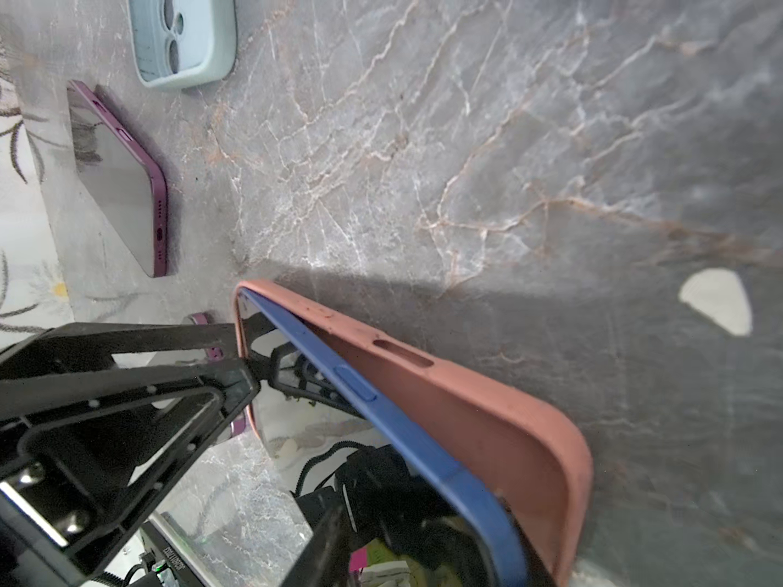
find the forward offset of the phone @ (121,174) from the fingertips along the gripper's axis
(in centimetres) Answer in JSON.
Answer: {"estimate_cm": 19.0}
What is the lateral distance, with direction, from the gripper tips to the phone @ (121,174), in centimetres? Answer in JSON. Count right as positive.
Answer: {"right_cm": -18.5}
